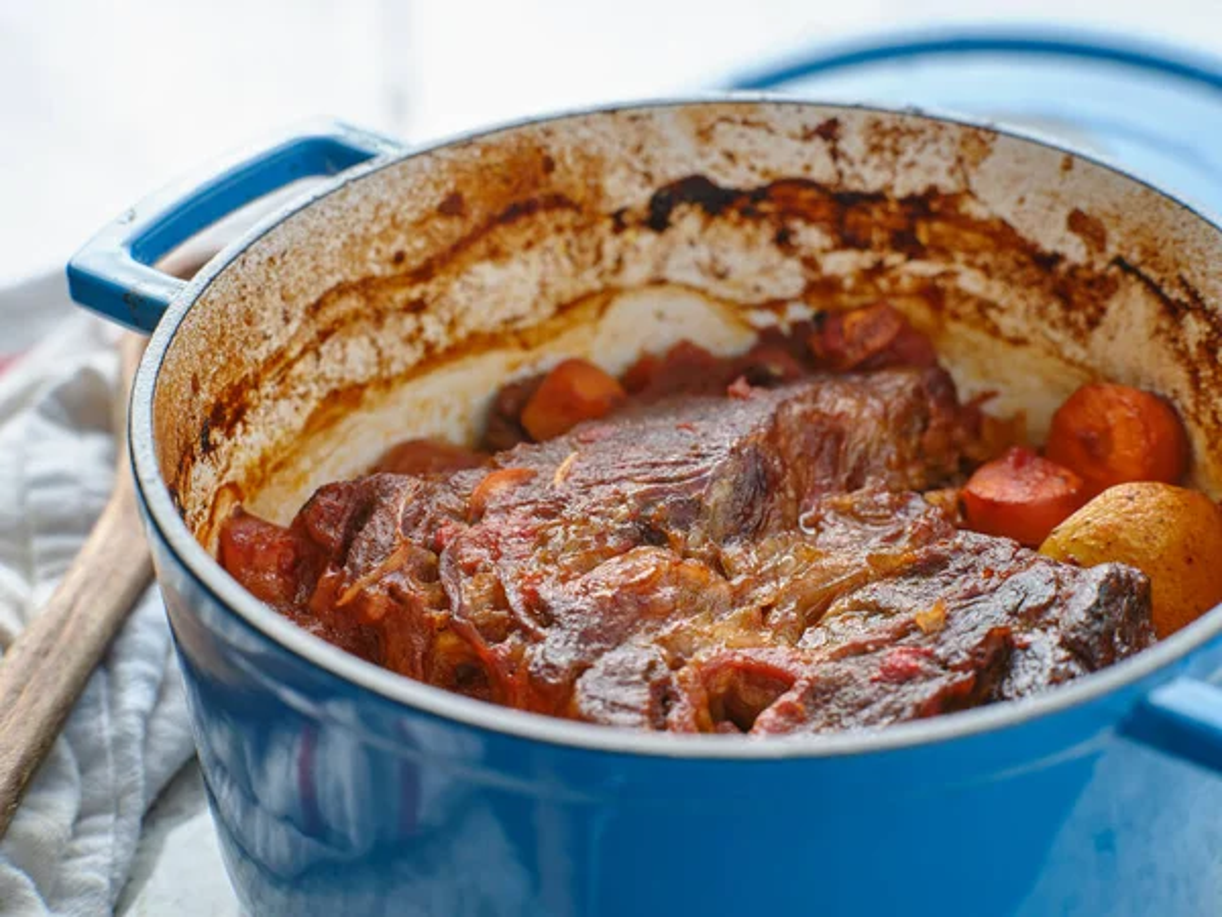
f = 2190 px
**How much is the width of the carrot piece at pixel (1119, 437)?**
approximately 1.2 in

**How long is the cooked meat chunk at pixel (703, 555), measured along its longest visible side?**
approximately 7.1 in

